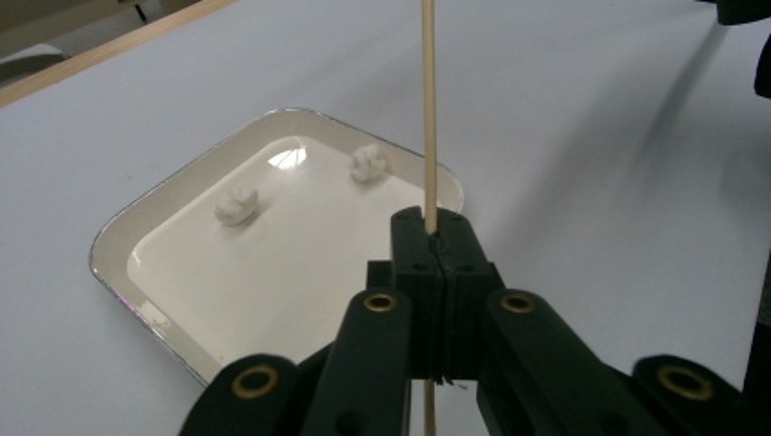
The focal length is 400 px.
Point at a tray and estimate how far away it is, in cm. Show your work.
Pixel: (239, 291)
Edges: (161, 338), (366, 134)
Apparent span = √((366 - 161)² + (338 - 134)²) = 289 px
Real span ≈ 14.9 cm
Depth = focal length × real span / apparent span = 400 × 14.9 / 289 = 20.6 cm
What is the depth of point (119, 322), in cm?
18.5
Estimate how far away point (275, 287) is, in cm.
19.0
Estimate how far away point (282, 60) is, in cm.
34.0
